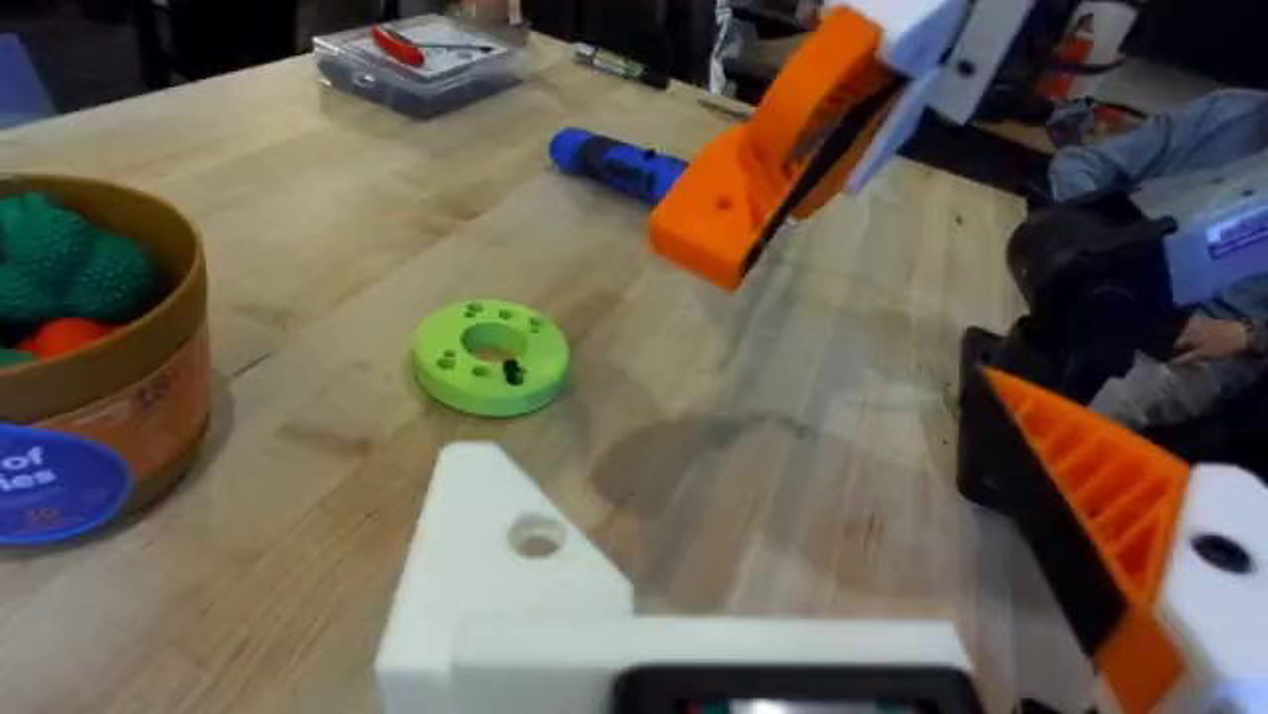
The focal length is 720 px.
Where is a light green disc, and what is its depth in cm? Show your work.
Position in the image: (490, 348)
Edges: (413, 357), (569, 357)
Size in pixels = 569 - 413 = 156 px
True size ≈ 8.7 cm
Distance = focal length * true size / size in pixels = 720 * 8.7 / 156 = 40.2 cm
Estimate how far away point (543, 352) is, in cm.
42.0
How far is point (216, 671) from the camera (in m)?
0.265
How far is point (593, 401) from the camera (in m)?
0.425
